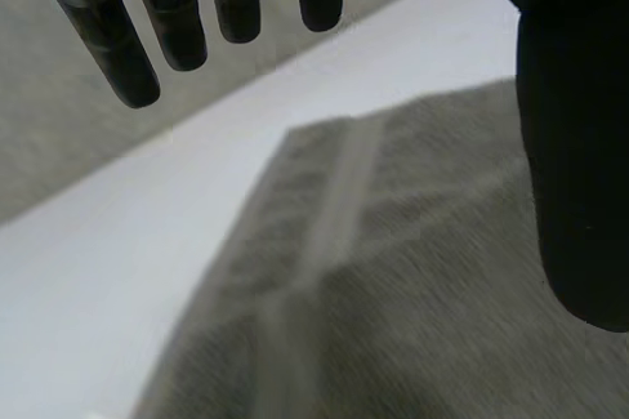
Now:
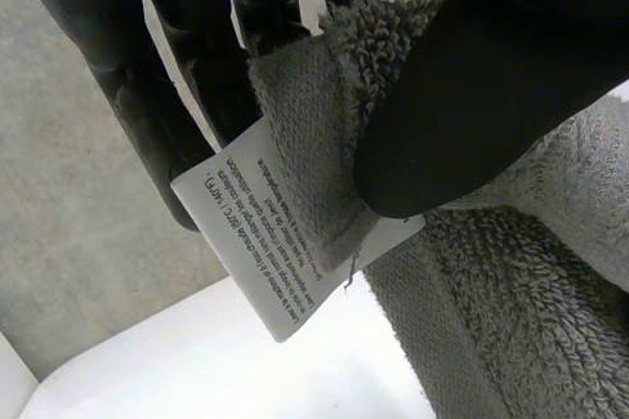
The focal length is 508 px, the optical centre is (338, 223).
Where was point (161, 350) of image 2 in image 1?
[5, 265]
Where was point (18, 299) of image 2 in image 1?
out of view
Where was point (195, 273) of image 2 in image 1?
[33, 185]
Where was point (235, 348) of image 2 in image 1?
[87, 254]
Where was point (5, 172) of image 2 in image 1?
out of view
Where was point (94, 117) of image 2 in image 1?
out of view
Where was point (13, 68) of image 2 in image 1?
out of view
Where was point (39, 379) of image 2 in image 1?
out of view
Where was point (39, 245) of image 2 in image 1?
out of view
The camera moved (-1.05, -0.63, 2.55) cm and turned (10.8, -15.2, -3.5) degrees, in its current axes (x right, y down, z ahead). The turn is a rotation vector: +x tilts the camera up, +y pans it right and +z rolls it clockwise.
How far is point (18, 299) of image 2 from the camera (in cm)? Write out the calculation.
Same point in image 1: out of view, so can't triangulate
Depth by eye ≈ 61.9 cm
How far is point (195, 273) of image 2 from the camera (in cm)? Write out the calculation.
Same point in image 1: (33, 185)
Lens distortion: small
Without the rotation = (33, 185) rotated by (-10.8, 15.2, 3.5) degrees = (194, 268)
Disparity in y = 268 − 273 = -5 px, too small to triangulate
Depth by eye ≈ 66.6 cm
